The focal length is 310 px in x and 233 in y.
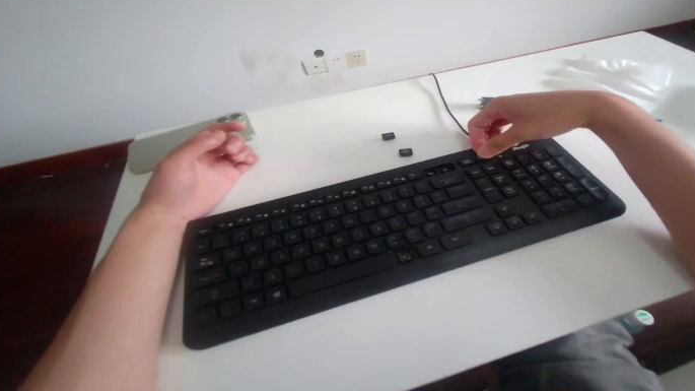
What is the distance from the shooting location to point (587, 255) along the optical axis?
278 millimetres

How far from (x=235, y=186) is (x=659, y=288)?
439 mm

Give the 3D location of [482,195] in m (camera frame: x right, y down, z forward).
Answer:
(0.139, 0.001, 0.314)

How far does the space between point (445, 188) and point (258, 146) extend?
26.5 centimetres

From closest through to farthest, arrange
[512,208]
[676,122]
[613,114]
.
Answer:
[613,114] → [512,208] → [676,122]

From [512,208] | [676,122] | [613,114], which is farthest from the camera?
[676,122]

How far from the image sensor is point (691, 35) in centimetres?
130.6

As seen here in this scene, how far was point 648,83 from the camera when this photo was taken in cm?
36.8

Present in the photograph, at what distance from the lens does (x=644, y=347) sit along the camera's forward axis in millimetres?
732

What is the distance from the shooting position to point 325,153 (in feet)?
1.343

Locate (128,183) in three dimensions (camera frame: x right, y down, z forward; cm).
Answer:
(-27.0, -2.5, 44.0)

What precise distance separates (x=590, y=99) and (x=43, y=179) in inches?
92.23

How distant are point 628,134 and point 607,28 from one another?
171.3 cm

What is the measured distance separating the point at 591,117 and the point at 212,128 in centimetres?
37.3

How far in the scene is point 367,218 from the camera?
327 millimetres

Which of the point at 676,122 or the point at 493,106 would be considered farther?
the point at 676,122

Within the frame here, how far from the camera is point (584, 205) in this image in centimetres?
29.0

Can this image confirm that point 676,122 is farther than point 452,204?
Yes

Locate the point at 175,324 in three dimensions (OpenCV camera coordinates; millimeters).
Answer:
(-142, 138, 324)

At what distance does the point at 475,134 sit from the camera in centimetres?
34.0

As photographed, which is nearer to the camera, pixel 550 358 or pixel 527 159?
pixel 527 159

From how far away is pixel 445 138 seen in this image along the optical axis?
0.385 m

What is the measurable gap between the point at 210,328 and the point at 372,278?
14.0cm
